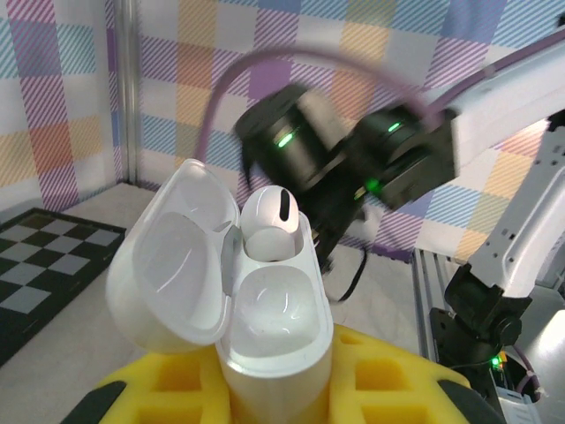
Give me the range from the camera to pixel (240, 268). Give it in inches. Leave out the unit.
2.9
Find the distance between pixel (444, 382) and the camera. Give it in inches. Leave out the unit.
2.4
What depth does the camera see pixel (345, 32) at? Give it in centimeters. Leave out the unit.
66.5
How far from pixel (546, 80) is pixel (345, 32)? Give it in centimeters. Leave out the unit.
46.2
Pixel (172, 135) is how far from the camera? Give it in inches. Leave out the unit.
33.8
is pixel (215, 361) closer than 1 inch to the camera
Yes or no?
no
